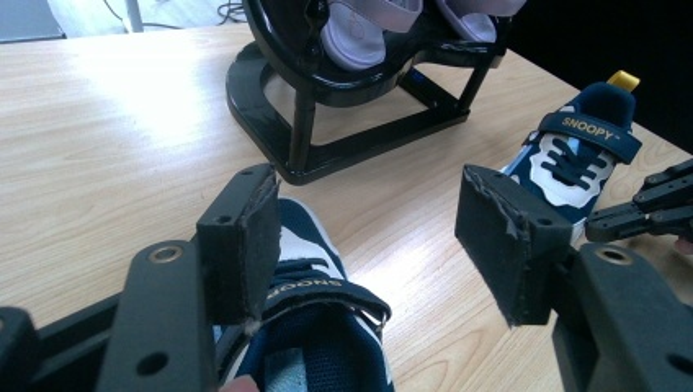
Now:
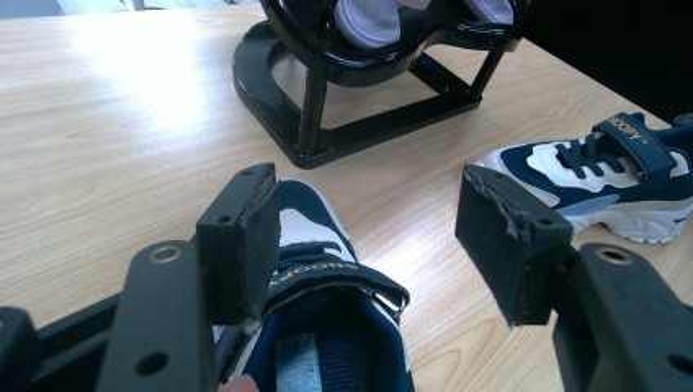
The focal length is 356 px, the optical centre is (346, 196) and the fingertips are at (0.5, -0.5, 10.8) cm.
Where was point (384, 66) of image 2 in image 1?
[370, 86]
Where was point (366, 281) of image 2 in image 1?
[349, 298]
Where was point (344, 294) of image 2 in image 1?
[329, 310]
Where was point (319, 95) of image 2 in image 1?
[308, 114]
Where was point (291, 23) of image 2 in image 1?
[279, 48]
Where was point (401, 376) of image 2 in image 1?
[384, 389]
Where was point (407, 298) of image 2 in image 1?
[389, 312]
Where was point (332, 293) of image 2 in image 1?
[318, 309]
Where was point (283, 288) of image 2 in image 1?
[269, 305]
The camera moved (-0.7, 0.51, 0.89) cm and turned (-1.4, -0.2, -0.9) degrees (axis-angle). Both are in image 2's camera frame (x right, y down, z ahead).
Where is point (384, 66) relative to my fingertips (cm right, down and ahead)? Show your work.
Match in image 1: (370, 86)
Lens distortion: small
With the camera's turn undone = (370, 86) rotated by (1.4, 0.2, 0.9) degrees = (373, 77)
Shift in x = 373 - 384 = -11 px
Pixels from centre = 373 - 346 = 27 px
Depth = (focal length · move right - pixels from centre · move ahead) / shift = (356 · (-0.7) - 27 · 0.89) / (-11) = (-249.2 - 24.03) / (-11) = -273.23 / (-11) = 24.8 cm
Right of the camera = (x - centre x) · depth / focal length = (384 - 346) · 24.8 / 356 = 2.6 cm
Down from the camera = (y - centre y) · depth / focal length = (66 - 196) · 24.8 / 356 = -9.1 cm
From the fingertips = (right, down, depth) - fingertips = (2.6, -9.1, 24.8) - (0.5, -0.5, 10.8) = (2.1, -8.6, 14.0) cm
Is that point where the fingertips would close? no
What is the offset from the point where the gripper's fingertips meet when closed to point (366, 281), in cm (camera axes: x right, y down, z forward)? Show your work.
Match in image 1: (349, 298)
Lens distortion: small
With the camera's turn undone = (349, 298) rotated by (1.4, 0.2, 0.9) degrees = (349, 289)
Shift in x = 349 - 366 = -17 px
Pixels from centre = 349 - 346 = 3 px
Depth = (focal length · move right - pixels from centre · move ahead) / shift = (356 · (-0.7) - 3 · 0.89) / (-17) = (-249.2 - 2.67) / (-17) = -251.87 / (-17) = 14.8 cm
Right of the camera = (x - centre x) · depth / focal length = (366 - 346) · 14.8 / 356 = 0.8 cm
Down from the camera = (y - centre y) · depth / focal length = (281 - 196) · 14.8 / 356 = 3.5 cm
From the fingertips = (right, down, depth) - fingertips = (0.8, 3.5, 14.8) - (0.5, -0.5, 10.8) = (0.3, 4.0, 4.0) cm
Is that point where the fingertips would close? no
